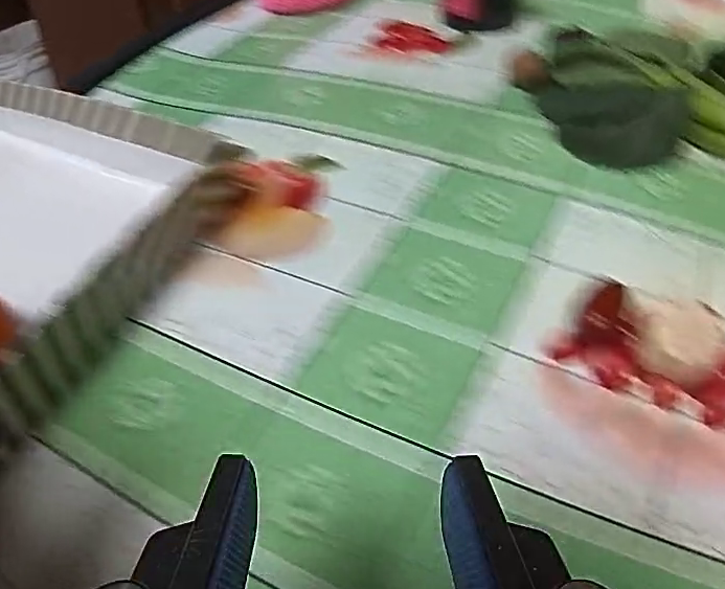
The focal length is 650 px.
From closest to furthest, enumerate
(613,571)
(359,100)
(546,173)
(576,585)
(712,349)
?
(576,585), (613,571), (712,349), (546,173), (359,100)

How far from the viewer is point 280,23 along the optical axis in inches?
17.59

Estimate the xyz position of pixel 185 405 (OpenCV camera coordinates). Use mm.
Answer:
(-60, 38, 212)

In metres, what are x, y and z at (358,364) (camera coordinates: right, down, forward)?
(-0.001, 0.024, 0.221)

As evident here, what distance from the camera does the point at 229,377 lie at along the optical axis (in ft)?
0.721

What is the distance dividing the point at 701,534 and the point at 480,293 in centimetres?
11.9

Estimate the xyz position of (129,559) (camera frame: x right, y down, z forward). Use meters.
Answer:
(-0.069, 0.078, 0.171)

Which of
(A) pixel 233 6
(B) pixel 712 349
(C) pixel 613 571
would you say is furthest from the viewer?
(A) pixel 233 6

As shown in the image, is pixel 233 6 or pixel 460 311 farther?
pixel 233 6

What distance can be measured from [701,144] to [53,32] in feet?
5.486

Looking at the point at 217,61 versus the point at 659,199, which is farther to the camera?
the point at 217,61

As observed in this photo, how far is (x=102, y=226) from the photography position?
27.5cm

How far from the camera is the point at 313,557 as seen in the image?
0.562 feet

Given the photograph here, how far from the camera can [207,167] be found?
9.87 inches

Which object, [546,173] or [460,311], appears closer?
[460,311]

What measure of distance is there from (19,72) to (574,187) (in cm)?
182.1

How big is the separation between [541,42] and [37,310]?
35.0 cm

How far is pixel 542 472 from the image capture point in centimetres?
18.6

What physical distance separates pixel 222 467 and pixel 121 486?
3.79 inches

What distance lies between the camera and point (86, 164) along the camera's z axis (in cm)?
30.6

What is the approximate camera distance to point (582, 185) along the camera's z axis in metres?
0.284

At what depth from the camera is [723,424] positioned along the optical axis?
0.626 feet

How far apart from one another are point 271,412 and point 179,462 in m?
0.035
